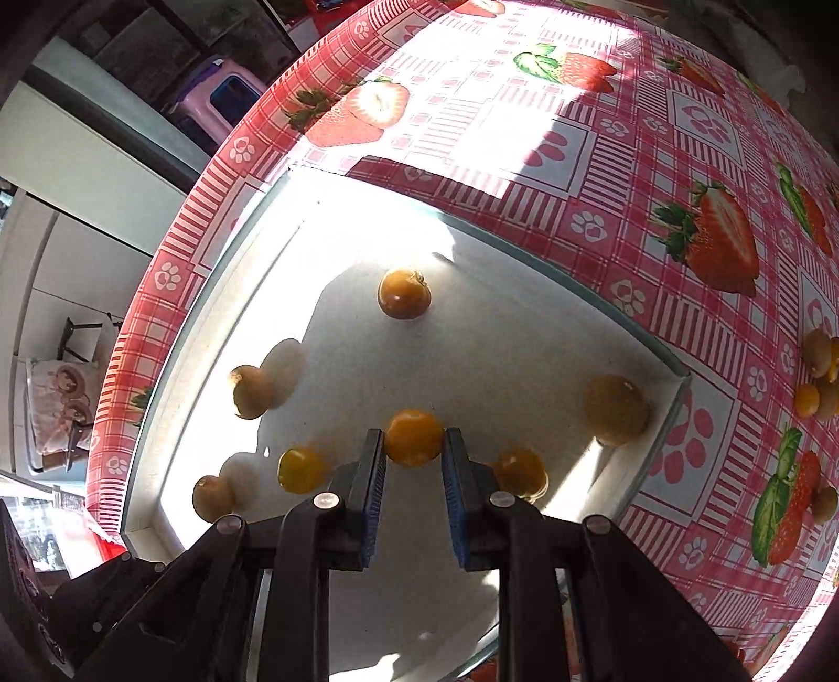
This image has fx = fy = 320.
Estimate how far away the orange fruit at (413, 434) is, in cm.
12.0
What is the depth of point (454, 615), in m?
0.116
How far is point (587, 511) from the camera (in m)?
0.103
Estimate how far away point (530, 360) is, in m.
0.129
